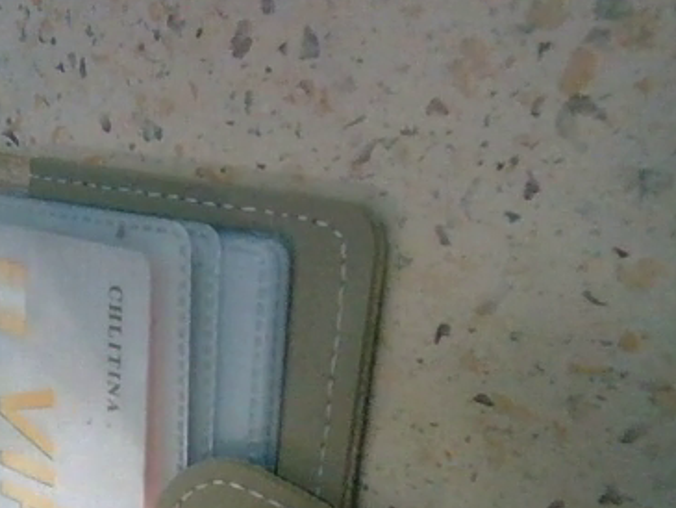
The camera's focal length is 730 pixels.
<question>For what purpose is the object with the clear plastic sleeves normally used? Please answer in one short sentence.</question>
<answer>It is normally used to store and carry cards.</answer>
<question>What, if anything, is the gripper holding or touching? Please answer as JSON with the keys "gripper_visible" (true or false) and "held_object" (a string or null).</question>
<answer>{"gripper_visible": false, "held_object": null}</answer>
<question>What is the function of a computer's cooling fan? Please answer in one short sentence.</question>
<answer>It moves air to carry heat away from the computer's components.</answer>
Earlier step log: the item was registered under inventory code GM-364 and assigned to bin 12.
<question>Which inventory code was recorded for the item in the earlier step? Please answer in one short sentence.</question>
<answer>The recorded inventory code was GM-364.</answer>
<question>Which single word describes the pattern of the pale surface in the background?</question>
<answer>Speckled</answer>
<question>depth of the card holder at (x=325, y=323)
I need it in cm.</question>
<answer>around 9.1cm</answer>
